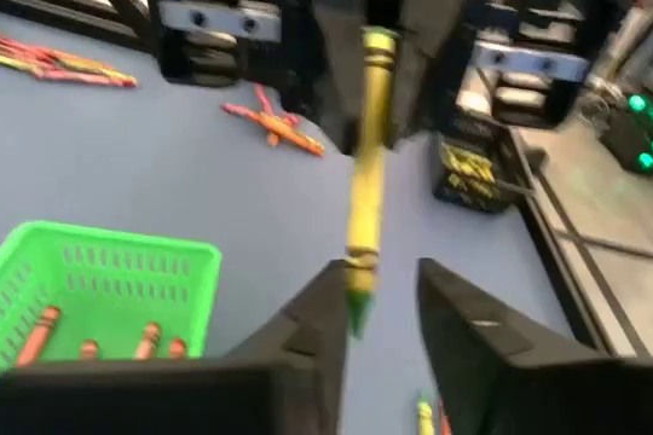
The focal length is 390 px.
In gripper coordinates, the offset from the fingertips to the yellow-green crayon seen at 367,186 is 4 millimetres left, 23 millimetres up and 15 millimetres forward.
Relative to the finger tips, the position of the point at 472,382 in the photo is lower.
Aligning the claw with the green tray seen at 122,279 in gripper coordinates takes 153 millimetres left and 72 millimetres down.
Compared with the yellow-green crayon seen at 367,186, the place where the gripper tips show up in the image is lower.
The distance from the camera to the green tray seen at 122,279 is 253 millimetres.
